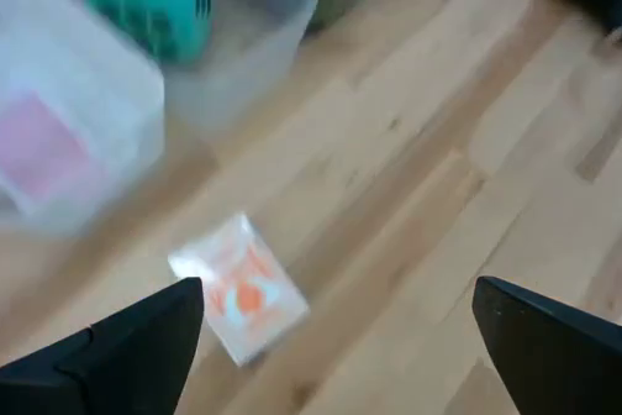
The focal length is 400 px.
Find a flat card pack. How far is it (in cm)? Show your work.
Pixel: (240, 287)
Endpoints: (202, 235), (276, 339)
Size in the image = √((276 - 202)² + (339 - 235)²) = 128 px
True size ≈ 9.3 cm
Distance from the camera = focal length · true size / size in the image = 400 · 9.3 / 128 = 29.1 cm
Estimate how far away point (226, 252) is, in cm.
29.6
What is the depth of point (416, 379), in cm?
31.6
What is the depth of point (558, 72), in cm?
44.7
